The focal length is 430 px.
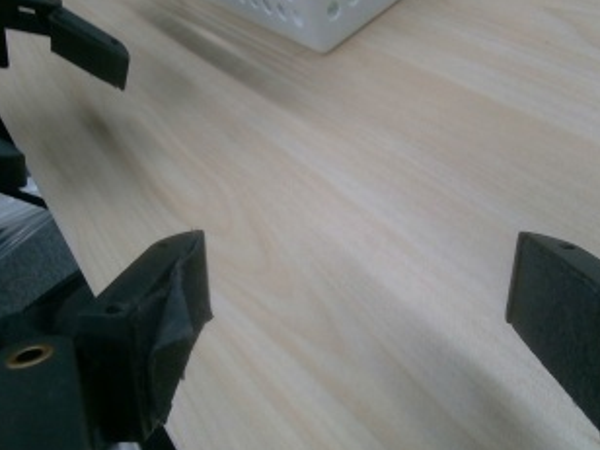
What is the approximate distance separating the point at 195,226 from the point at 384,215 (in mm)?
88

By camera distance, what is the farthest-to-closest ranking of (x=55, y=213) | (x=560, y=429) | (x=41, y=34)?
(x=55, y=213), (x=41, y=34), (x=560, y=429)

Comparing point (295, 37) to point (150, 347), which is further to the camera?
point (295, 37)

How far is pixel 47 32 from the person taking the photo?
0.694 ft

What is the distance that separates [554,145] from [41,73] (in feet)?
1.19

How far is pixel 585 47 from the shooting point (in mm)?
189

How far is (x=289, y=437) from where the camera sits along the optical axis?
0.14m

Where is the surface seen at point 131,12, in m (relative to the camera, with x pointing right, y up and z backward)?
(-0.139, 0.176, -0.355)

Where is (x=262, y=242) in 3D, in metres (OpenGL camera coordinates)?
(-0.016, -0.008, -0.184)

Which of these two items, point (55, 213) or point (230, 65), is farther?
point (230, 65)

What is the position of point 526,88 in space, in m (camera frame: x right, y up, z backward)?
(0.103, 0.062, -0.187)

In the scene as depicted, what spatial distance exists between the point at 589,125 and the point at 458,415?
0.13 metres

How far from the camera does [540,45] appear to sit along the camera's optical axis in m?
0.20

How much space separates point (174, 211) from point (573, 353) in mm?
178

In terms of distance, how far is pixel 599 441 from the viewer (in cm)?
11.1

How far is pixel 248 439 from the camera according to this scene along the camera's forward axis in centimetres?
14.1

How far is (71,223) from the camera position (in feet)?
0.75

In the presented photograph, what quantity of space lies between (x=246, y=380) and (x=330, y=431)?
0.04 m

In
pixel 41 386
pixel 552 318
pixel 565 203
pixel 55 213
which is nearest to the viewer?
pixel 41 386

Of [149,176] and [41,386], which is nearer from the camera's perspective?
[41,386]

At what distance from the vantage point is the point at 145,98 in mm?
276

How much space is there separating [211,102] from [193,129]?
2.2 cm

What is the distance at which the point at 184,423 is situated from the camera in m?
0.15
